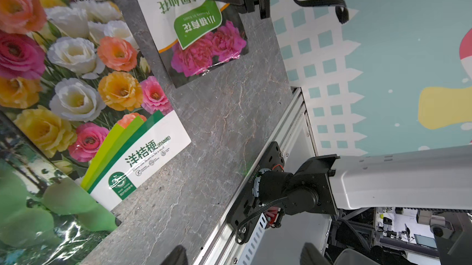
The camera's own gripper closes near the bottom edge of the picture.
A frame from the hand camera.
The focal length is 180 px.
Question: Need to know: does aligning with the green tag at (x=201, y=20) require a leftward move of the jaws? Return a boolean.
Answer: true

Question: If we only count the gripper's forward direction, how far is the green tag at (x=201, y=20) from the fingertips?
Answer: 21.4 cm

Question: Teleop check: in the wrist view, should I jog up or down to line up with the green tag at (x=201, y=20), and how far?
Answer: 12.4 cm up

